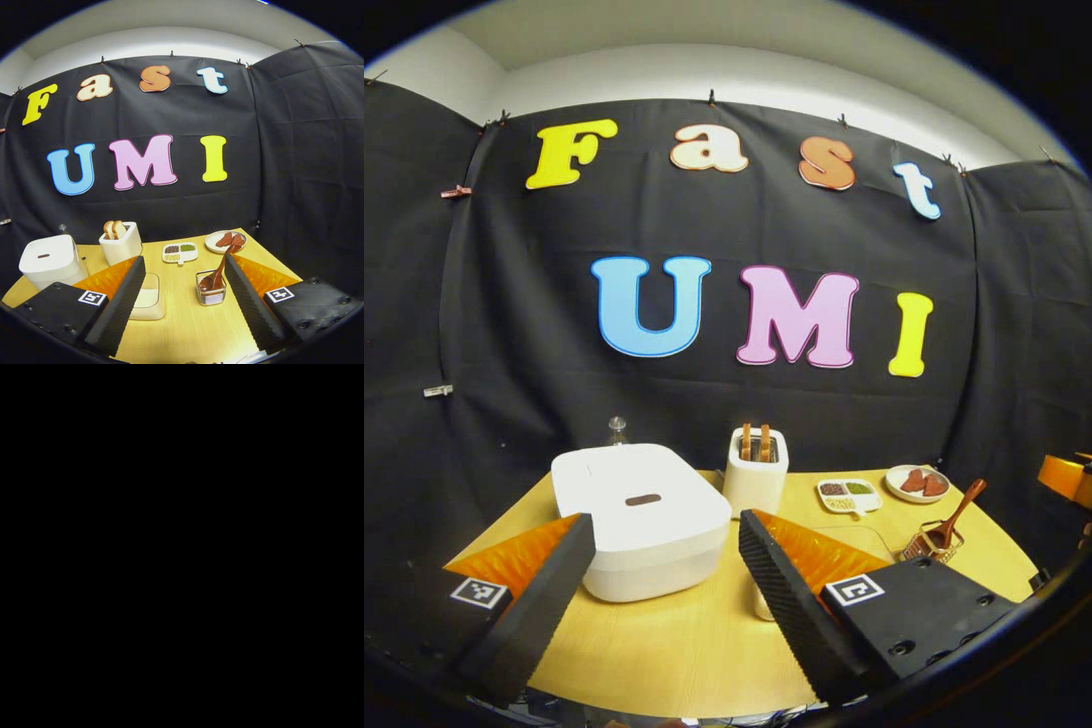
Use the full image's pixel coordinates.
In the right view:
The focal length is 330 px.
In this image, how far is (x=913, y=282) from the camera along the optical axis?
906 millimetres

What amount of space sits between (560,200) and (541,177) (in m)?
0.134

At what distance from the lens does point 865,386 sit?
0.945 metres

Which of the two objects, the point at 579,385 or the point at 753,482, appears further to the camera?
the point at 579,385

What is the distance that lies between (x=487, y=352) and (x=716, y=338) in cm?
70.5

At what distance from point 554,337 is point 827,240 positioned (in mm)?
852

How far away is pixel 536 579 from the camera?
68 millimetres

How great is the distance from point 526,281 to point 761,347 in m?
0.710

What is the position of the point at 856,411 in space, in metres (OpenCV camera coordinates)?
(0.407, 0.164, 0.951)

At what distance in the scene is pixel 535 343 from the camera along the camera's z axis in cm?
78.9

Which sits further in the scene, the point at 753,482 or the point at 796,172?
the point at 796,172

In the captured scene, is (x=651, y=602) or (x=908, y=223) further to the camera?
(x=908, y=223)

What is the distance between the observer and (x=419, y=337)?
0.606 meters

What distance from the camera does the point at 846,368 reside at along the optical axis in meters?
0.932

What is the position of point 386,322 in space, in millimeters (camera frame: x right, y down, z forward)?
(-870, -136, 477)

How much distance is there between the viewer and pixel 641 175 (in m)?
0.787

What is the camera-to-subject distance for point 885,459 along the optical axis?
982mm
